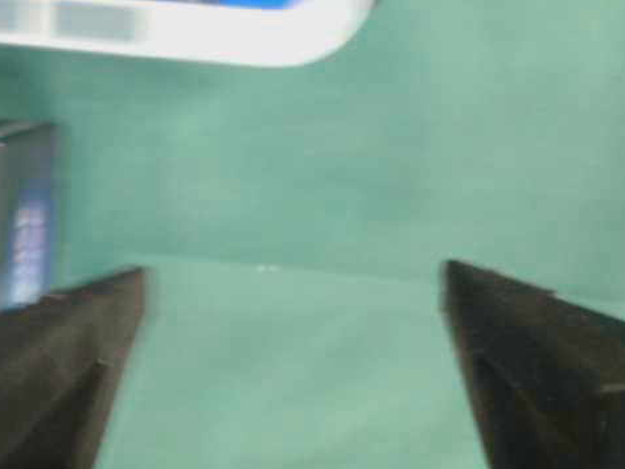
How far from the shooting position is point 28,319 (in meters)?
0.118

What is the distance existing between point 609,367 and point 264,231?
11.92 inches

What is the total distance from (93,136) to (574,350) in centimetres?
31.5

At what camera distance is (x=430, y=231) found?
1.305ft

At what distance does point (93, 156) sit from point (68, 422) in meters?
0.275

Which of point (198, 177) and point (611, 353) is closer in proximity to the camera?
point (611, 353)

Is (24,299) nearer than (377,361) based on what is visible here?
Yes

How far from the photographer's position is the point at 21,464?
4.67 inches

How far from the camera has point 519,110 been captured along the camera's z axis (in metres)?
0.388

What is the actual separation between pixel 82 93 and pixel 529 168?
0.203 m

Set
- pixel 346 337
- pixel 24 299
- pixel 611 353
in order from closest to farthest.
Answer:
pixel 611 353 → pixel 24 299 → pixel 346 337

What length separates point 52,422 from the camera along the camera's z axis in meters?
0.125

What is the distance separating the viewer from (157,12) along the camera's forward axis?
0.220 meters

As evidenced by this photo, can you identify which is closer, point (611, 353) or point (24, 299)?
point (611, 353)

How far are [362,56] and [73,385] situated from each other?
0.919ft

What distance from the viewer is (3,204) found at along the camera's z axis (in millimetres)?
313

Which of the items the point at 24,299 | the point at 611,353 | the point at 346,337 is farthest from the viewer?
the point at 346,337

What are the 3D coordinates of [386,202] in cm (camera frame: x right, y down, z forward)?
(3.4, -1.4, 39.5)

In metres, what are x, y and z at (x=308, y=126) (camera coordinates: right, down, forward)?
(-0.002, -0.049, 0.387)

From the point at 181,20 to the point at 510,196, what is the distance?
21.7 centimetres

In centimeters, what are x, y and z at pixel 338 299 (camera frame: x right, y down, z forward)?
(1.2, 3.0, 40.3)

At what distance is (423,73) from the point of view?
384 mm

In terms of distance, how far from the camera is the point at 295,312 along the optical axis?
404mm
